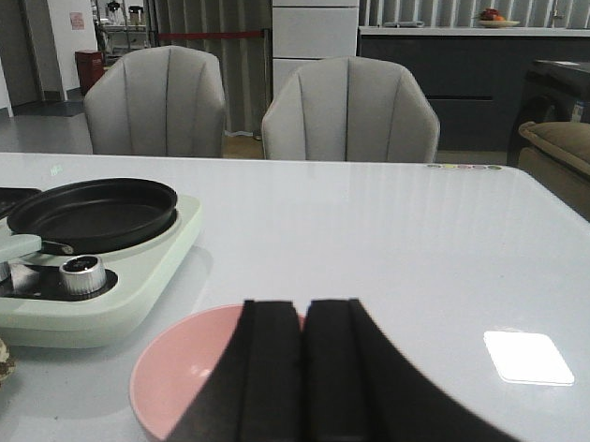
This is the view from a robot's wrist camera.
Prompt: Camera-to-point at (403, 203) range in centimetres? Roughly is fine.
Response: 72 cm

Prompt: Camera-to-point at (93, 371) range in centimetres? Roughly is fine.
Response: 38 cm

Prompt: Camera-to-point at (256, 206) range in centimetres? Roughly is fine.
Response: 70 cm

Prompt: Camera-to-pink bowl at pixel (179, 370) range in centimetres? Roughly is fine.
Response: 33 cm

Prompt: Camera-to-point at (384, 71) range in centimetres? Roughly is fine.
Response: 130 cm

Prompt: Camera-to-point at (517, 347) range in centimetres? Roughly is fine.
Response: 41 cm

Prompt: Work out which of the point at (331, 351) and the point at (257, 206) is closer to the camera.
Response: The point at (331, 351)

